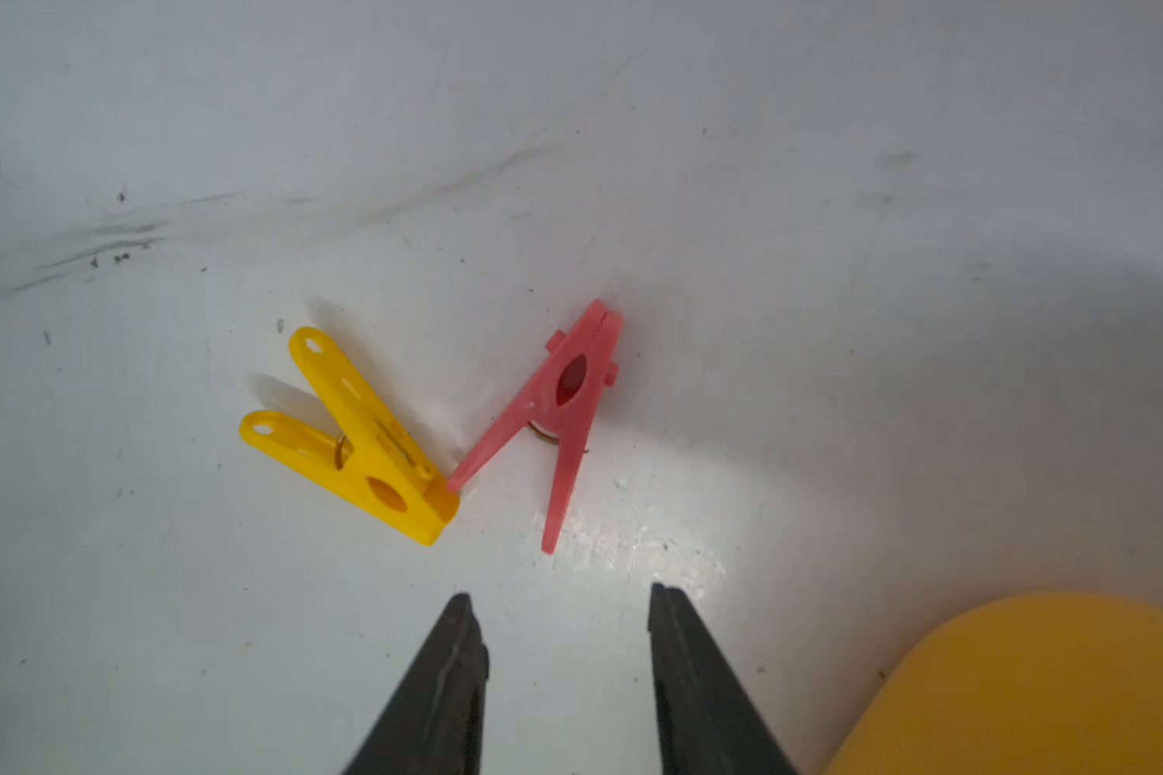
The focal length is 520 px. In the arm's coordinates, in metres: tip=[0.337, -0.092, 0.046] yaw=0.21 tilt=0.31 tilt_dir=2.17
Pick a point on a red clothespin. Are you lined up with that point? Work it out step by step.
Red clothespin: at (555, 403)
Going straight down, the gripper lands at: (562, 518)
Error right in the picture ~ 0.000 m
Error up in the picture ~ 0.029 m
Picture right, in the arm's axes = (cos(yaw), sin(yaw)) = (cos(0.21), sin(0.21)) = (0.978, 0.208)
Picture up, in the arm's axes = (-sin(yaw), cos(yaw)) = (-0.208, 0.978)
Move = error right * picture right + error up * picture up = 0.000 * (0.978, 0.208) + 0.029 * (-0.208, 0.978) = (-0.006, 0.028) m
Target = tip + move = (0.337, -0.092) + (-0.006, 0.028) = (0.331, -0.064) m
Distance to move = sqrt((-0.006)**2 + 0.028**2) = 0.029 m
Lined up (within 0.02 m)? 0.029 >= 0.02, so no
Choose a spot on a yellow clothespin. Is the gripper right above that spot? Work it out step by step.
Yellow clothespin: at (375, 467)
Going straight down, the gripper lands at: (562, 518)
Error right in the picture ~ -0.044 m
Error up in the picture ~ 0.011 m
Picture right, in the arm's axes = (cos(yaw), sin(yaw)) = (cos(0.21), sin(0.21)) = (0.978, 0.208)
Picture up, in the arm's axes = (-sin(yaw), cos(yaw)) = (-0.208, 0.978)
Move = error right * picture right + error up * picture up = -0.044 * (0.978, 0.208) + 0.011 * (-0.208, 0.978) = (-0.045, 0.002) m
Target = tip + move = (0.337, -0.092) + (-0.045, 0.002) = (0.292, -0.090) m
Distance to move = sqrt((-0.045)**2 + 0.002**2) = 0.045 m
Lined up (within 0.02 m)? 0.045 >= 0.02, so no
